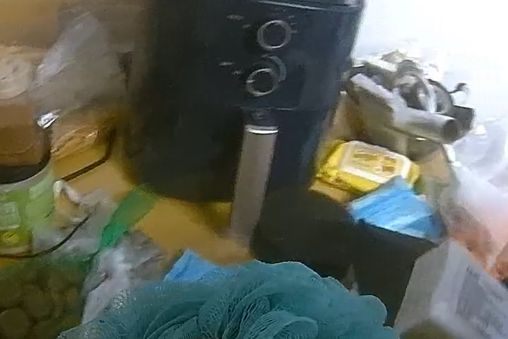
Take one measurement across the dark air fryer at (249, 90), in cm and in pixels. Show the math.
Actual size ≈ 23.5 cm
Edges: (135, 61), (332, 112)
Size in the image = sqrt((332 - 135)^2 + (112 - 61)^2) = 203 px
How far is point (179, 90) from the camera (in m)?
0.53
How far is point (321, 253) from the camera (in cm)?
56.8
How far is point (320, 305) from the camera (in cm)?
15.3
